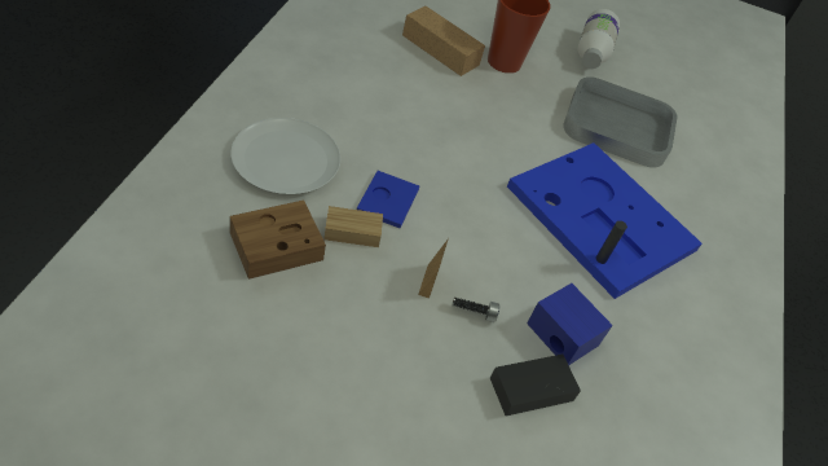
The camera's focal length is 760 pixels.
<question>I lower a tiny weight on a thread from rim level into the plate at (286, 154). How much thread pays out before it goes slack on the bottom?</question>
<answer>Roughly 0.3 inches.</answer>
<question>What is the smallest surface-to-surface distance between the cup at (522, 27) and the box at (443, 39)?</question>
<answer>Roughly 0.6 inches.</answer>
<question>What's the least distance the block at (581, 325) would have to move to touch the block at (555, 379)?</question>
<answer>Roughly 0.3 inches.</answer>
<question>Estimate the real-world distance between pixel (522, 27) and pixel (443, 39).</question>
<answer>Roughly 4.7 inches.</answer>
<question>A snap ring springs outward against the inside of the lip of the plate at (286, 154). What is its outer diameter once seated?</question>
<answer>Roughly 5.3 inches.</answer>
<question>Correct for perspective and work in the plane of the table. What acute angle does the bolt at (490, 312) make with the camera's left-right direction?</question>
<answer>Roughly 11°.</answer>
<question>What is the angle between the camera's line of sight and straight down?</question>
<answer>Roughly 42°.</answer>
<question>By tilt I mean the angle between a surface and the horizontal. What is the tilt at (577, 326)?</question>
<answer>Roughly 0°.</answer>
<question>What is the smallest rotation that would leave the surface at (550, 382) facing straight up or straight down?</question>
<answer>Roughly 0°.</answer>
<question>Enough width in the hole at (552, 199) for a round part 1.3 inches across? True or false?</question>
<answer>False.</answer>
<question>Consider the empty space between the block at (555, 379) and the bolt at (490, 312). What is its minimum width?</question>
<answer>Roughly 2.4 inches.</answer>
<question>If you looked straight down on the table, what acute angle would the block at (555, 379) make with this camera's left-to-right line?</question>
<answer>Roughly 18°.</answer>
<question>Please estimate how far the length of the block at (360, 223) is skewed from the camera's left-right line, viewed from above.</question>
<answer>Roughly 2°.</answer>
